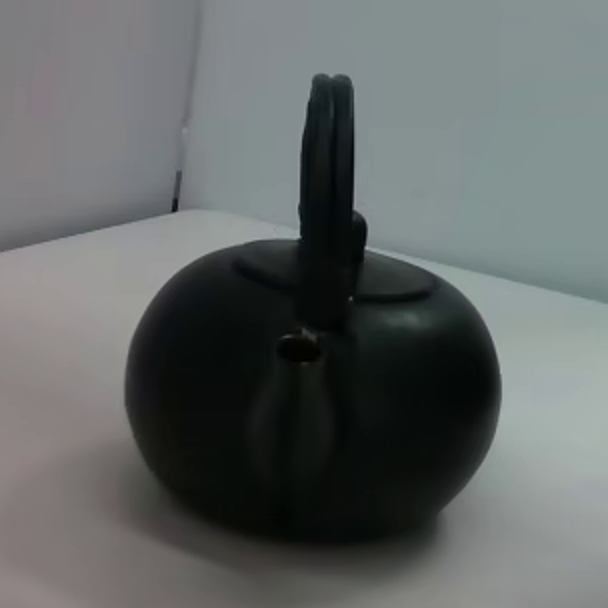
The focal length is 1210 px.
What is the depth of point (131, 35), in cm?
78.8
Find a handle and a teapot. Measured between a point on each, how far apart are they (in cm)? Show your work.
Handle: at (331, 181), depth ≈ 39.0 cm
Teapot: at (317, 397), depth ≈ 36.4 cm
Difference across the image ≈ 6.6 cm
Depth difference = 39.0 − 36.4 = 2.6 cm
Total distance = √(difference across the image² + depth difference²) = √(6.6² + 2.6²) = 7.1 cm
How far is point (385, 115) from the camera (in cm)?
85.1
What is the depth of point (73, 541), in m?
0.394
